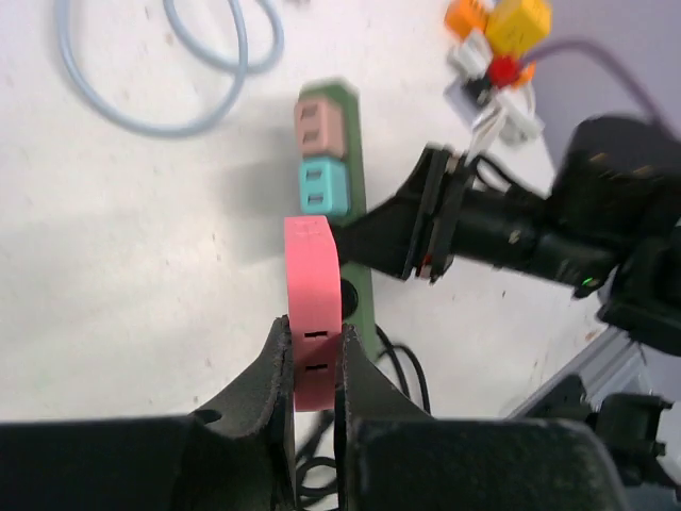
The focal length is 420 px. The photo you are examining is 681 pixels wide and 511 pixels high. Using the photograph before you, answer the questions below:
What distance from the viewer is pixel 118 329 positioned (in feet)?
1.003

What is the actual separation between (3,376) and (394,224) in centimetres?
28.1

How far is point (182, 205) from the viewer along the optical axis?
0.346m

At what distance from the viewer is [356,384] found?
3.60 inches

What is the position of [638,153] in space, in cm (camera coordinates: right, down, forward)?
(15.8, -5.7, 22.2)

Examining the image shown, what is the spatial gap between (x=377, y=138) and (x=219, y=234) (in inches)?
8.53

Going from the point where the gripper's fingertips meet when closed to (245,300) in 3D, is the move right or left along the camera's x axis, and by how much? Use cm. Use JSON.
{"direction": "left", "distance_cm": 8.0}

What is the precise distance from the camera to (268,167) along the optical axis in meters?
0.394

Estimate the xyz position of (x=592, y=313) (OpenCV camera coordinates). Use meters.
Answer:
(0.385, 0.086, 0.646)

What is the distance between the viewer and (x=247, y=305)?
360 mm

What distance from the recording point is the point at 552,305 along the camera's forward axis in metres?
0.594

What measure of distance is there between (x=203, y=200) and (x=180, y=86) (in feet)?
0.342

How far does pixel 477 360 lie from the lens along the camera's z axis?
49.5cm

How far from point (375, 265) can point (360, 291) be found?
1.32 inches

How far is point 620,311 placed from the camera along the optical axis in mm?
263

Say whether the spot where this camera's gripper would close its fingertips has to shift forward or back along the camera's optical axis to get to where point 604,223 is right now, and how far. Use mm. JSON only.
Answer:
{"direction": "forward", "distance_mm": 99}

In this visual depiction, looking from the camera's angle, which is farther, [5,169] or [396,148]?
[396,148]

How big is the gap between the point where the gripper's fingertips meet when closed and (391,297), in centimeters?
30.0

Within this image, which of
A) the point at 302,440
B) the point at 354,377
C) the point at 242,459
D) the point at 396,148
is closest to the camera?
the point at 242,459

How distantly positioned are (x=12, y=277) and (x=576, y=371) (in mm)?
656

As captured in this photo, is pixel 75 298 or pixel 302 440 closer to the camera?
pixel 75 298

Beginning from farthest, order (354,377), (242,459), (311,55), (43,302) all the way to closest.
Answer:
1. (311,55)
2. (43,302)
3. (354,377)
4. (242,459)

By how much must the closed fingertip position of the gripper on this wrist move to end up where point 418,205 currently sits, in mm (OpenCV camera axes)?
(59, -62, 149)

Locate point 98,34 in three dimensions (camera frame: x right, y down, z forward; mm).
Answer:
(-203, -183, 334)

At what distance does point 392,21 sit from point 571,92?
338 millimetres

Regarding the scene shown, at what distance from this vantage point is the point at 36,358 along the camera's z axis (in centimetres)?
27.7

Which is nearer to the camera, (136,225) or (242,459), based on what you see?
(242,459)
